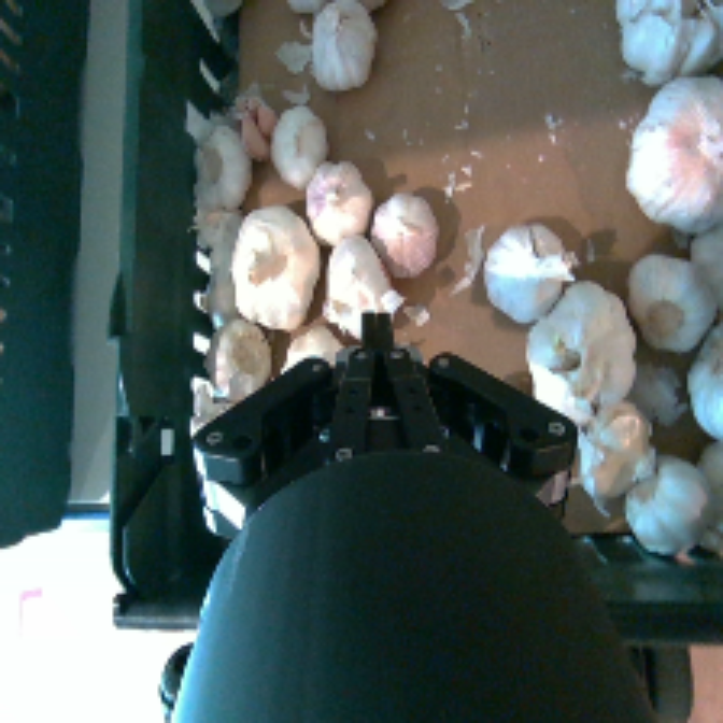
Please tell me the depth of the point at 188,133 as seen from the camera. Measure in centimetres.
28.4
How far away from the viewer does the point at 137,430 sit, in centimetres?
23.0
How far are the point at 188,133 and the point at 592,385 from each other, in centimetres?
26.2
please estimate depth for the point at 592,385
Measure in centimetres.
20.9
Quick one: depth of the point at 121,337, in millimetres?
224
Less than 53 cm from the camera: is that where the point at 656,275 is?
yes
